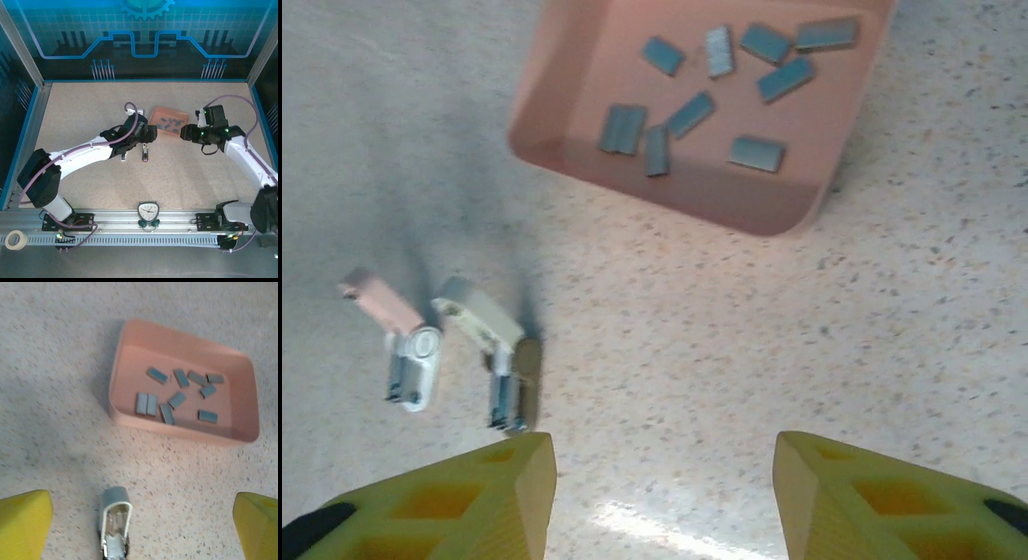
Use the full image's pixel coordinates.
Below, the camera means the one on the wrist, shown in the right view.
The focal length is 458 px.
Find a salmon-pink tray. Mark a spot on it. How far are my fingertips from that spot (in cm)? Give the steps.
Where the fingertips would meet: pixel (663, 454), depth ~ 9.3 cm
Salmon-pink tray: pixel (679, 198), depth ~ 25.6 cm
Forward = object depth - fingertip depth = 25.6 - 9.3 = 16.3 cm
Right of the fingertips ~ 1.1 cm
Down from the fingertips ~ -8.3 cm
Total distance = sqrt(forward**2 + right**2 + down**2) = sqrt(16.3**2 + 1.1**2 + (-8.3)**2) = 18.3 cm
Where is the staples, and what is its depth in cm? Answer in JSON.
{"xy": [690, 112], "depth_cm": 25.0}
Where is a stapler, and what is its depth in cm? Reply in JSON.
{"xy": [398, 336], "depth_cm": 32.3}
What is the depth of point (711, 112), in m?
0.248
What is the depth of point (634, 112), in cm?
26.8
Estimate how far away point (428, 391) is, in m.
0.333
